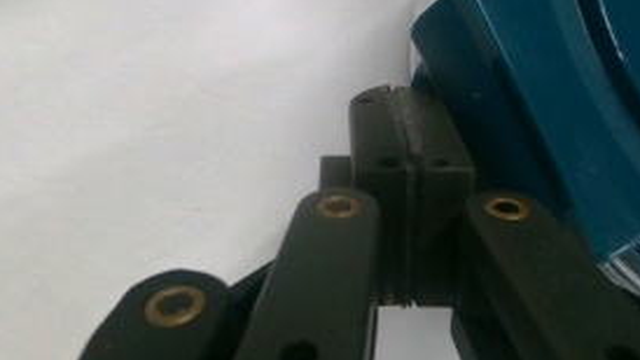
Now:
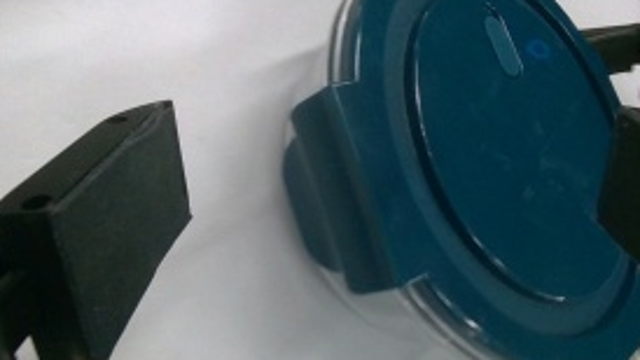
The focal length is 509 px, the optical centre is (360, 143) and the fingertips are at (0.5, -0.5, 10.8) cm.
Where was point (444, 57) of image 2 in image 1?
out of view
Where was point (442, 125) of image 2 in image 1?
[635, 12]
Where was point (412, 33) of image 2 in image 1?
out of view
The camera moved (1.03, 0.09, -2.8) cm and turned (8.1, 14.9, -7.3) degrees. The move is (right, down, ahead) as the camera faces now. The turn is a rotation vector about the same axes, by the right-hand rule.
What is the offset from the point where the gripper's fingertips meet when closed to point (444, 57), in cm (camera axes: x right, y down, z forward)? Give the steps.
In image 1: out of view, so can't triangulate
Estimated depth ~ 15.1 cm
Right of the camera = (x - centre x) * depth / focal length = (444 - 360) * 15.1 / 509 = 2.5 cm
Down from the camera = (y - centre y) * depth / focal length = (57 - 143) * 15.1 / 509 = -2.6 cm
From the fingertips = (right, down, depth) - fingertips = (2.5, -2.6, 15.1) - (0.5, -0.5, 10.8) = (2.0, -2.1, 4.3) cm
Between the fingers? no
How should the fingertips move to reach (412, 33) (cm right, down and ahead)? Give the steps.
In image 1: out of view, so can't triangulate
Estimated depth ~ 14.8 cm
Right of the camera = (x - centre x) * depth / focal length = (412 - 360) * 14.8 / 509 = 1.5 cm
Down from the camera = (y - centre y) * depth / focal length = (33 - 143) * 14.8 / 509 = -3.2 cm
From the fingertips = (right, down, depth) - fingertips = (1.5, -3.2, 14.8) - (0.5, -0.5, 10.8) = (1.0, -2.7, 4.0) cm
Between the fingers? no
